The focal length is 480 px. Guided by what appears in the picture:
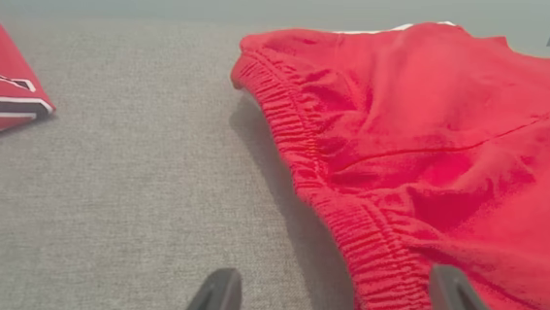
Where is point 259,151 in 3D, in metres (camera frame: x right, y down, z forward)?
(-0.008, -0.002, 0.241)

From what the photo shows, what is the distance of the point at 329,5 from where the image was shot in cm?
70.4

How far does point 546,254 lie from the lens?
18.1cm

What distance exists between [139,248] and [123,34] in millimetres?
223

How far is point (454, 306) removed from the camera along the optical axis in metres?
0.080

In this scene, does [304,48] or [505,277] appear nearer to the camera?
[505,277]

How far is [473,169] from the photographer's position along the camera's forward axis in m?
0.191

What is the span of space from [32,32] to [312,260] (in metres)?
0.276

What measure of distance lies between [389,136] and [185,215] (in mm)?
92

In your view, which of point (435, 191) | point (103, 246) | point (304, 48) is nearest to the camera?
point (435, 191)

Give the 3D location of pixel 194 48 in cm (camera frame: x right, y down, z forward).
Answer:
(-5.5, -7.2, 35.0)

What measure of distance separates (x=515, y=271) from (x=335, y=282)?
0.067 m

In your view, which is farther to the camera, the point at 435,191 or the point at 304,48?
the point at 304,48

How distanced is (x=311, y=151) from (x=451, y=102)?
9.4 cm

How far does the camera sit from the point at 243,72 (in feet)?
0.776

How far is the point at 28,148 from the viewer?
232 mm

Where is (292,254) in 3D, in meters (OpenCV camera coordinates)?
(0.006, 0.039, 0.187)

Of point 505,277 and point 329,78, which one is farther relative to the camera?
point 329,78

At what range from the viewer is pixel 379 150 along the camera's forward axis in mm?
199

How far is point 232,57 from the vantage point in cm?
34.0

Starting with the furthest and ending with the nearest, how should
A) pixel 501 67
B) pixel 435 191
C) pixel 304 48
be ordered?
pixel 501 67, pixel 304 48, pixel 435 191

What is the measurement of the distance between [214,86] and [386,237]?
0.612 feet

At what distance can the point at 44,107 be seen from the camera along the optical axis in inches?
9.79
